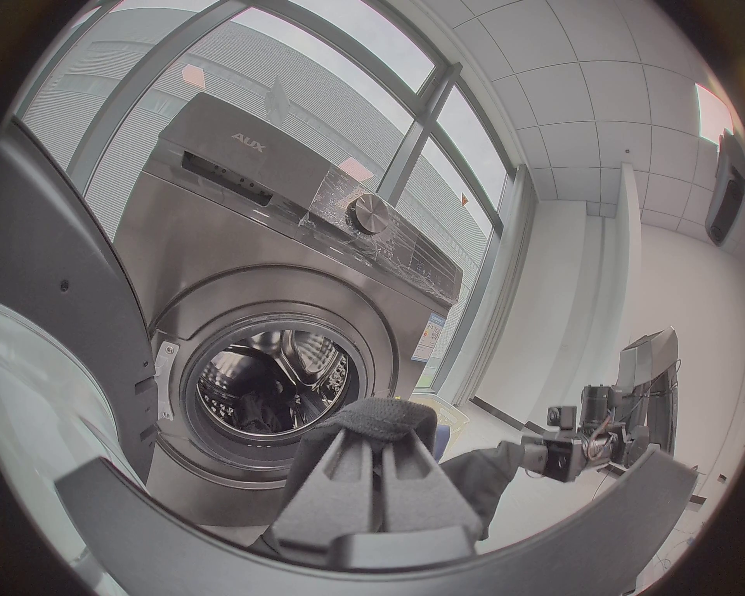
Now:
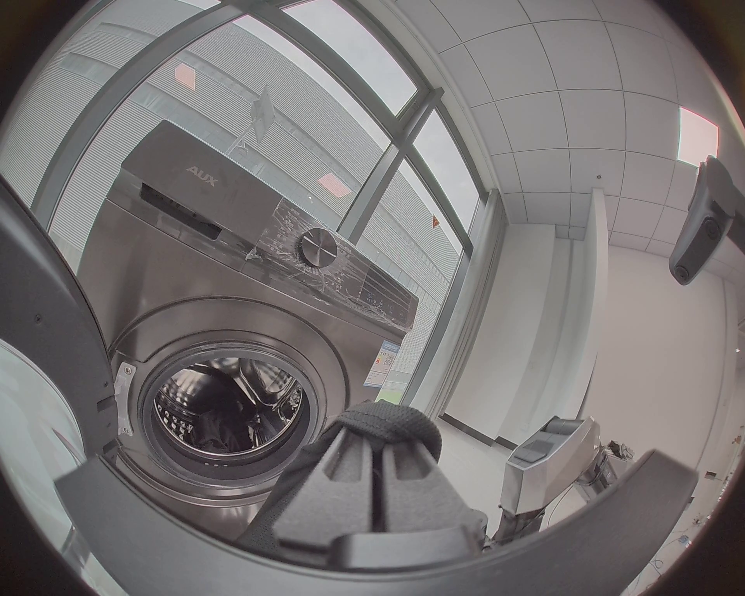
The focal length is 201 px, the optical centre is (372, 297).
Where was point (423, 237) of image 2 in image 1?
[449, 219]
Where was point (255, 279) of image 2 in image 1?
[307, 246]
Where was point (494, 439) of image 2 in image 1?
[524, 423]
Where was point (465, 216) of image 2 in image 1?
[494, 194]
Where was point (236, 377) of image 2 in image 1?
[277, 358]
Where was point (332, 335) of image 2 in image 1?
[383, 306]
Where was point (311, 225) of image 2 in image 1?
[362, 191]
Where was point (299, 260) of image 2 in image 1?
[352, 226]
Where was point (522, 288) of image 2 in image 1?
[554, 268]
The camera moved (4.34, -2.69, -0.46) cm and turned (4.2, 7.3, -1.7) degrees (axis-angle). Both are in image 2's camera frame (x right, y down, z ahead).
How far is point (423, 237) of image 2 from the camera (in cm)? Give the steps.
Match in image 1: (449, 219)
Lens distortion: too large to triangulate
Depth ~ 169.3 cm
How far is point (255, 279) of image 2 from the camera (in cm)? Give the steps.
Match in image 1: (307, 246)
Lens distortion: too large to triangulate
Depth ~ 24.6 cm
